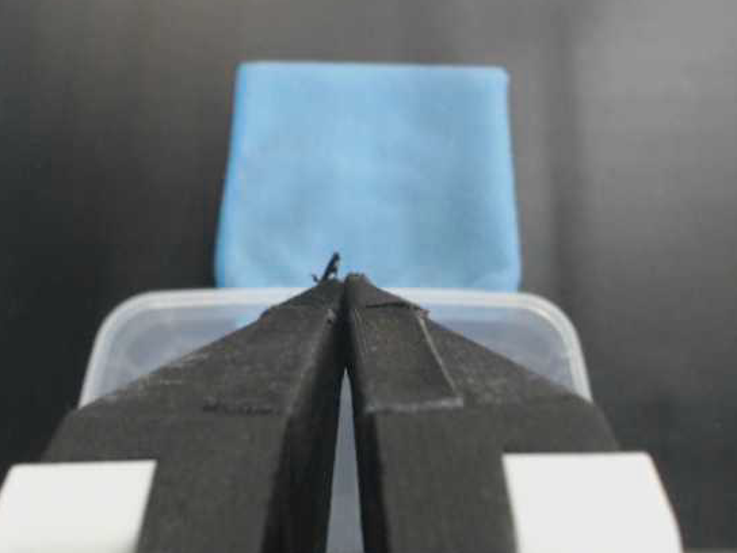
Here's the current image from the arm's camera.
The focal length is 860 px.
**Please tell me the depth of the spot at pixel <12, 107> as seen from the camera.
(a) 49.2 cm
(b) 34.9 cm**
(a) 49.2 cm

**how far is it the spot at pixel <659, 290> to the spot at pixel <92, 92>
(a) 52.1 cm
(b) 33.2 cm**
(b) 33.2 cm

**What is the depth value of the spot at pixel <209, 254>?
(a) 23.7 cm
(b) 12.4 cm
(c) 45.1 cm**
(c) 45.1 cm

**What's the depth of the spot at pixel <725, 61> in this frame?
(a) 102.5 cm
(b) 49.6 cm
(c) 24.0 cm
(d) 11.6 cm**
(b) 49.6 cm

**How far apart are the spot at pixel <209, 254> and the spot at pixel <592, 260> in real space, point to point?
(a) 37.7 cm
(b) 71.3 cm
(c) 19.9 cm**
(c) 19.9 cm

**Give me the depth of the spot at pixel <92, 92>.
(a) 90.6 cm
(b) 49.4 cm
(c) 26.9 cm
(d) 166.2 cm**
(b) 49.4 cm

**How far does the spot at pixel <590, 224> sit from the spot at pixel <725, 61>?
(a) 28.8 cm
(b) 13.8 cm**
(b) 13.8 cm

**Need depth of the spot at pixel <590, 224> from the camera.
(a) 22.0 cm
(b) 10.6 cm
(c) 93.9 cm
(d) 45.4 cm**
(d) 45.4 cm

